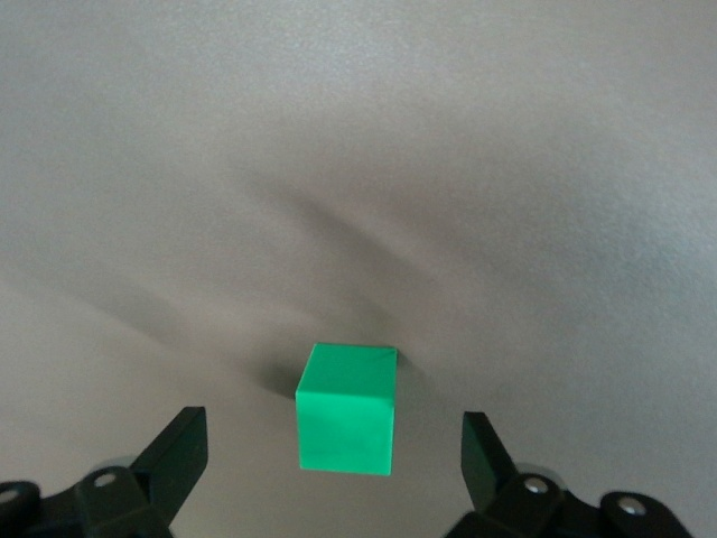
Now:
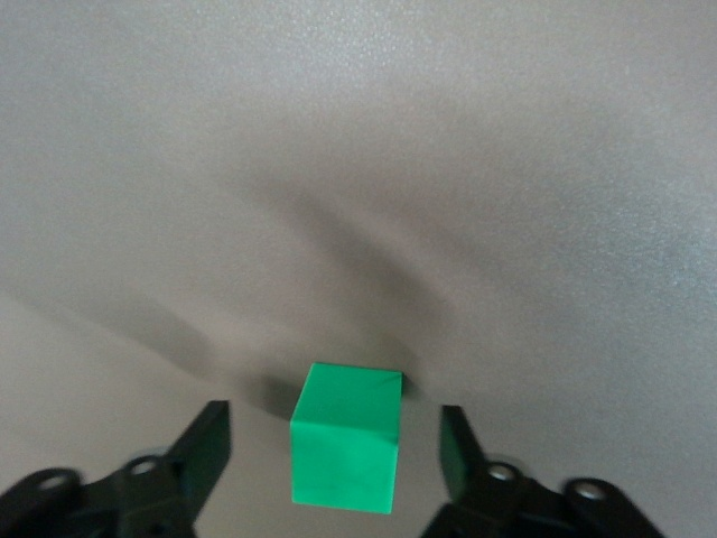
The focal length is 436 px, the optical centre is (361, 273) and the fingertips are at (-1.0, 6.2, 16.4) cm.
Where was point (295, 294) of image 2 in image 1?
[295, 279]
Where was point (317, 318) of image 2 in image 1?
[317, 301]
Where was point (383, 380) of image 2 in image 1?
[380, 356]
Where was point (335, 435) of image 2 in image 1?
[336, 405]
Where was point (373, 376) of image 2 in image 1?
[371, 352]
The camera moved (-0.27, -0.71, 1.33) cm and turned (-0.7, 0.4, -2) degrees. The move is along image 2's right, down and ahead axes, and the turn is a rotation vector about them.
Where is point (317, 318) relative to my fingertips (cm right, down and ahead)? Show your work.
In image 1: (317, 301)
Lens distortion: small
With the camera's turn undone = (317, 301) rotated by (0.7, -0.4, 2) degrees = (313, 294)
Parallax in y = 294 - 318 = -24 px
Pixels from centre = 294 - 273 = 21 px
Depth = (focal length · move down - pixels from centre · move ahead) / parallax = (436 · (-0.71) - 21 · 1.33) / (-24) = (-309.56 - 27.93) / (-24) = -337.49 / (-24) = 14.1 cm
Right of the camera = (x - centre x) · depth / focal length = (317 - 361) · 14.1 / 436 = -1.4 cm
Down from the camera = (y - centre y) · depth / focal length = (318 - 273) · 14.1 / 436 = 1.5 cm
From the fingertips = (right, down, depth) - fingertips = (-1.4, 1.5, 14.1) - (-1.0, 6.2, 16.4) = (-0.4, -4.7, -2.3) cm
If I closed now, would that point be between the fingertips? no
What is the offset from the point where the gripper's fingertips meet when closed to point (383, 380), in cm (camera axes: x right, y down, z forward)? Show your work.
In image 1: (380, 356)
Lens distortion: small
With the camera's turn undone = (380, 356) rotated by (0.7, -0.4, 2) degrees = (374, 351)
Parallax in y = 351 - 380 = -29 px
Pixels from centre = 351 - 273 = 78 px
Depth = (focal length · move down - pixels from centre · move ahead) / parallax = (436 · (-0.71) - 78 · 1.33) / (-29) = (-309.56 - 103.74) / (-29) = -413.3 / (-29) = 14.3 cm
Right of the camera = (x - centre x) · depth / focal length = (383 - 361) · 14.3 / 436 = 0.7 cm
Down from the camera = (y - centre y) · depth / focal length = (380 - 273) · 14.3 / 436 = 3.5 cm
From the fingertips = (right, down, depth) - fingertips = (0.7, 3.5, 14.3) - (-1.0, 6.2, 16.4) = (1.7, -2.7, -2.1) cm
If I closed now, would that point be between the fingertips? no
